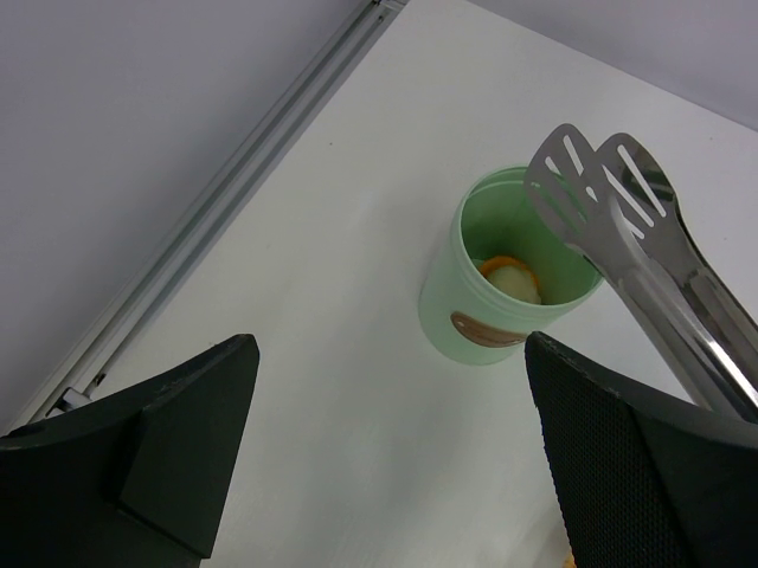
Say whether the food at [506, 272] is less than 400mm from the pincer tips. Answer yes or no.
Yes.
